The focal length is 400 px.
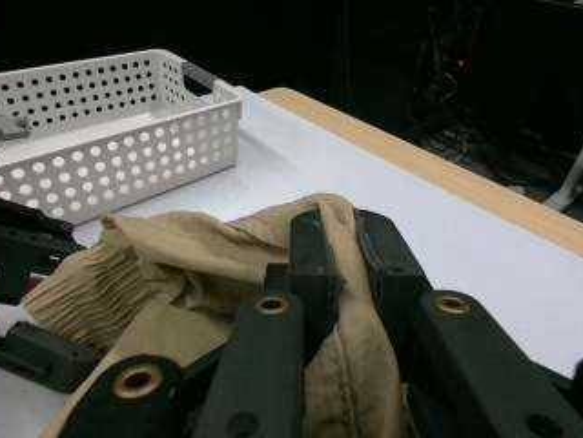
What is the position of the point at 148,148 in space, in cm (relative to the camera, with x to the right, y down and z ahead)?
(-13.7, -6.7, 38.3)

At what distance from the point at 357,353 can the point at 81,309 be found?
15.2cm

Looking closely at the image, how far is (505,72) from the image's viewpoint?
1.65 m

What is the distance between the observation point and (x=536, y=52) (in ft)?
4.86

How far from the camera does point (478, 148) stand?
6.018ft

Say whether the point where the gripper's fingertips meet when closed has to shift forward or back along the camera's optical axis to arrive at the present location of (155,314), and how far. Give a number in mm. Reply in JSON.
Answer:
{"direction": "forward", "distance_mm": 29}

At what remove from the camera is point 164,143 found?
387 mm

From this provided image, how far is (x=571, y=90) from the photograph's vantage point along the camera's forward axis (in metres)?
1.67

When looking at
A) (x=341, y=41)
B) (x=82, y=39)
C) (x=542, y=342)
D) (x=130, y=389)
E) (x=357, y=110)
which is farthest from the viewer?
(x=357, y=110)

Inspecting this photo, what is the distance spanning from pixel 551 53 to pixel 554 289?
150.1 centimetres

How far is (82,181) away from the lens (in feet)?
1.17

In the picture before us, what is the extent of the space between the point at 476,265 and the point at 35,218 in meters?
0.34

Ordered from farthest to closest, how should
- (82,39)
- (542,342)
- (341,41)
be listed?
(341,41)
(82,39)
(542,342)

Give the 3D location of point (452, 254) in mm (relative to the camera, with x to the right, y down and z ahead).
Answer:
(149, 33, 361)

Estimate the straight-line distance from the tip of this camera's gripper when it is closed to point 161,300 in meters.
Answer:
0.07

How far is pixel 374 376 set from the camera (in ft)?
0.24

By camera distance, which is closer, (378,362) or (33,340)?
(378,362)

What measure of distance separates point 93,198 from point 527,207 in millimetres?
466

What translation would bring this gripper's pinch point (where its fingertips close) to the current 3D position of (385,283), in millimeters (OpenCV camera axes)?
(6, 7, -34)

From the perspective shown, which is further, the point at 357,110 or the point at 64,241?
the point at 357,110

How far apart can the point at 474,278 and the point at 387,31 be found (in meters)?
1.38

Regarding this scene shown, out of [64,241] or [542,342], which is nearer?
[64,241]

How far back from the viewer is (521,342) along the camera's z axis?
289 mm

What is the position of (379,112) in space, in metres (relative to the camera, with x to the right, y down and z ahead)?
(0.379, -0.456, 1.683)

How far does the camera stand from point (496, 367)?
55 millimetres

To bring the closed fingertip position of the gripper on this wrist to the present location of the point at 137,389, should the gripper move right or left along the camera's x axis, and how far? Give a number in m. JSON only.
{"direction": "left", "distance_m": 0.034}
